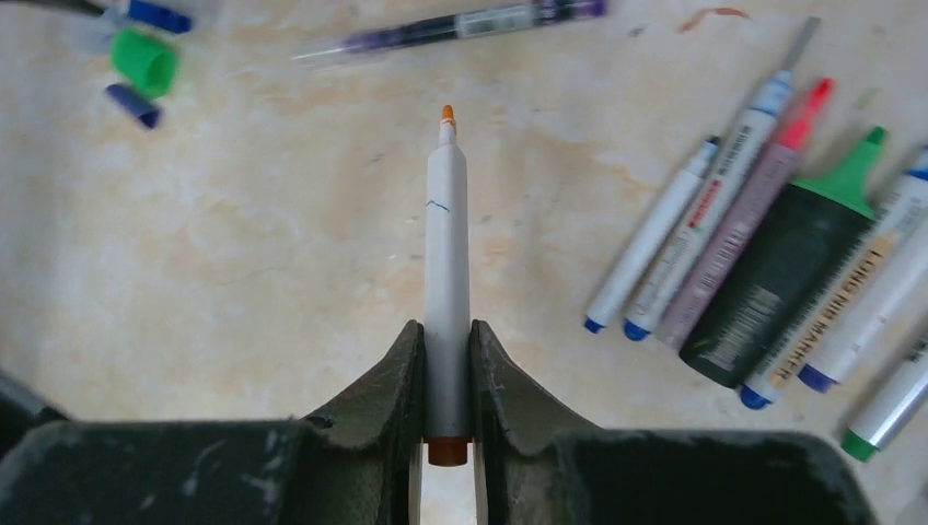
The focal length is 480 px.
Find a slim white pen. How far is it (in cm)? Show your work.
Pixel: (674, 199)
Edges: (590, 329), (715, 137)
Span in pixels = √((715 − 590)² + (329 − 137)²) = 229 px
Physical span ≈ 8.8 cm
Depth = focal length × physical span / span in pixels = 480 × 8.8 / 229 = 18.4 cm
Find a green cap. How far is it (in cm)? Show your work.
Pixel: (143, 59)
Edges: (129, 81), (156, 39)
Span in pixels = √((156 − 129)² + (81 − 39)²) = 50 px
Physical span ≈ 2.7 cm
Depth = focal length × physical span / span in pixels = 480 × 2.7 / 50 = 25.9 cm
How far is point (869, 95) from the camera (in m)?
0.159
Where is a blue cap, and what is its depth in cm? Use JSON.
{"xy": [813, 377], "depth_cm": 16.8}
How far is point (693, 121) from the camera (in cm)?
17.8
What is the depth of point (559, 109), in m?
0.193
